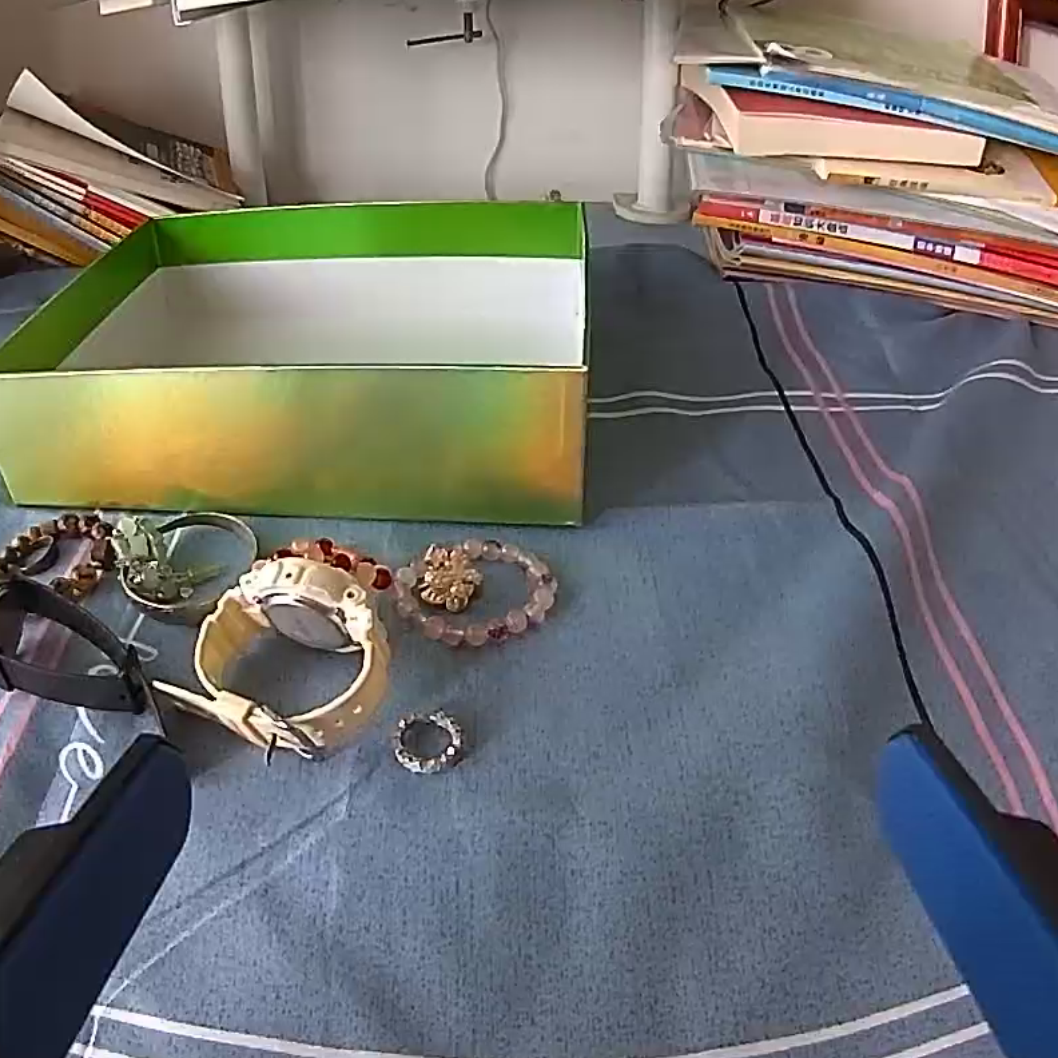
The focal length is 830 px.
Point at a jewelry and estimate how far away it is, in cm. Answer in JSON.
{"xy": [412, 595], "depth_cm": 30.2}
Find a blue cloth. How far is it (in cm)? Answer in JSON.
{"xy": [627, 975], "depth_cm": 19.3}
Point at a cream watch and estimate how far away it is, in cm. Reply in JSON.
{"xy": [307, 601], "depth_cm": 25.8}
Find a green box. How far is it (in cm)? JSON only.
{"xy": [441, 421], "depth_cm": 30.6}
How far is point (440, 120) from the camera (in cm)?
67.7
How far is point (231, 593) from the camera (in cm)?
26.7
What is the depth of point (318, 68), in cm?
64.1
